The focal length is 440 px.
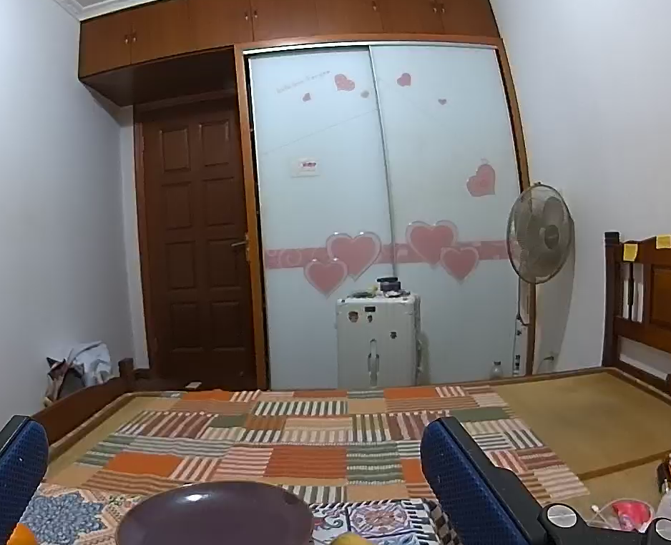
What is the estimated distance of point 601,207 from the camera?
1.61 metres

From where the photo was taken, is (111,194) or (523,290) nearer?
(523,290)

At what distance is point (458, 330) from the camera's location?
2.32 m

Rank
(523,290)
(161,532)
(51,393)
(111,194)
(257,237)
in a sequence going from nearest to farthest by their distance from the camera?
(161,532) < (51,393) < (523,290) < (257,237) < (111,194)

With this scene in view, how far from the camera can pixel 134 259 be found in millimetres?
2887

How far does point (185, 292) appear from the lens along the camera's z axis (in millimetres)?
2909

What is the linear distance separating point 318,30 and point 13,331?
2.23 meters

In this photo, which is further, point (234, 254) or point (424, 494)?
point (234, 254)

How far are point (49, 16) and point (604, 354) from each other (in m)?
3.24

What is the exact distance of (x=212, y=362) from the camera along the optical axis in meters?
2.92

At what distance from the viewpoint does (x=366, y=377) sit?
1968 millimetres

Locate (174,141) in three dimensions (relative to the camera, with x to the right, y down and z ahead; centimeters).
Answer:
(-109.5, -94.0, 288.4)

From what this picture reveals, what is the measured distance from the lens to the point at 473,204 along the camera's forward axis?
2.31 m

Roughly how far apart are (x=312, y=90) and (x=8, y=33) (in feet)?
5.38

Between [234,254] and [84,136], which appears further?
[234,254]

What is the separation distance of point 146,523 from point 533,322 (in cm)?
212.1

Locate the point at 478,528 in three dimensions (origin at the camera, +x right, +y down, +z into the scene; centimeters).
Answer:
(3.5, 5.6, 8.4)

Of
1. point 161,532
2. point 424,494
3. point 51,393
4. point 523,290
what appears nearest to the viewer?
point 161,532

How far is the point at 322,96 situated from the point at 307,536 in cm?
229.5

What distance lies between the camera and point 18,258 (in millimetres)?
1635

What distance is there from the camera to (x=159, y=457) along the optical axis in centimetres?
94.9

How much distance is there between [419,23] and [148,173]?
6.827ft

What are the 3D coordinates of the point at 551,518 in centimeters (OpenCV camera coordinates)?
(4.8, 4.8, 7.3)
